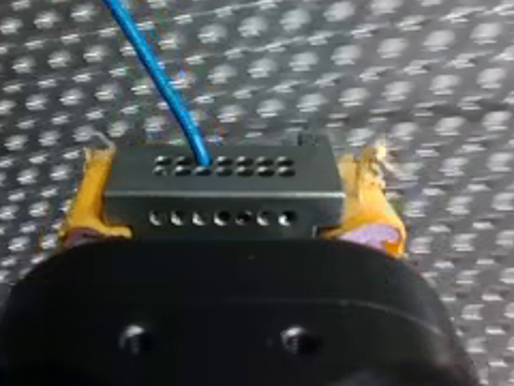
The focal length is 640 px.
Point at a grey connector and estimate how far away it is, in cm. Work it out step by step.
Pixel: (219, 179)
Endpoints: (103, 195), (341, 186)
Size in the image = √((341 − 103)² + (195 − 186)²) = 238 px
Physical size ≈ 4.3 cm
Depth = focal length × physical size ÷ size in the image = 640 × 4.3 ÷ 238 = 11.6 cm
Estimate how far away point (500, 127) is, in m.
0.292
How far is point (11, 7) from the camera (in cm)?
31.9
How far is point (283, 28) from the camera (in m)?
0.296
